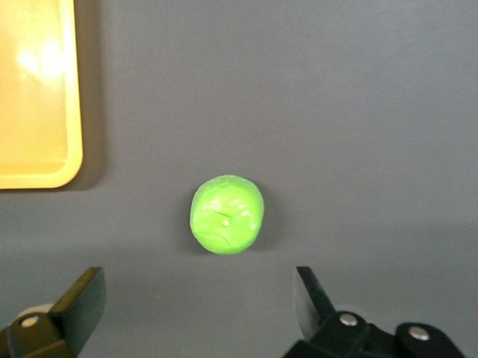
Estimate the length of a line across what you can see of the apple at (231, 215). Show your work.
Physical span ≈ 6.6 cm
Opposite edges: (190, 207), (262, 222)
Span in the image = sqrt((262 - 190)^2 + (222 - 207)^2) = 74 px
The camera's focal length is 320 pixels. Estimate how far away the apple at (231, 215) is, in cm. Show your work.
Depth = focal length * physical span / span in the image = 320 * 6.6 / 74 = 28.5 cm
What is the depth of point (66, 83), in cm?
32.0
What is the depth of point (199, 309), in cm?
36.2
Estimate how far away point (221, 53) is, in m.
0.336
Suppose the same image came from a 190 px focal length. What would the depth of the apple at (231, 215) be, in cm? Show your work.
Depth = focal length * physical span / span in the image = 190 * 6.6 / 74 = 16.9 cm
